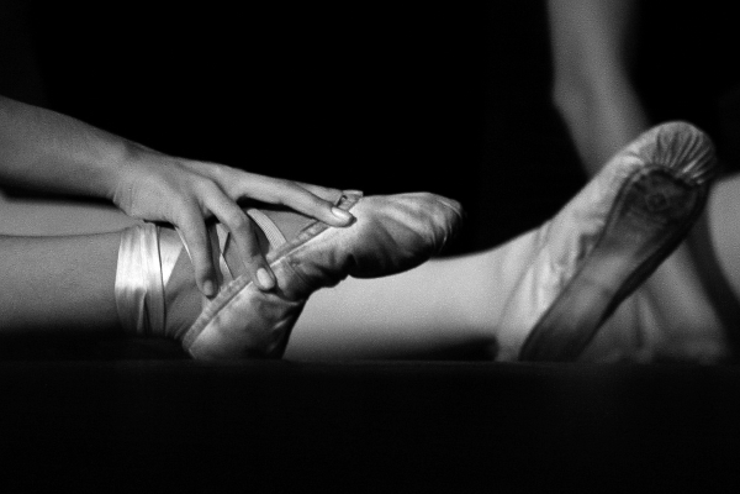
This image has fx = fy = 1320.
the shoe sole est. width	0.048 metres
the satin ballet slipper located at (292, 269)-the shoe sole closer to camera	The satin ballet slipper
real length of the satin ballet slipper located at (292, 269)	0.245 metres
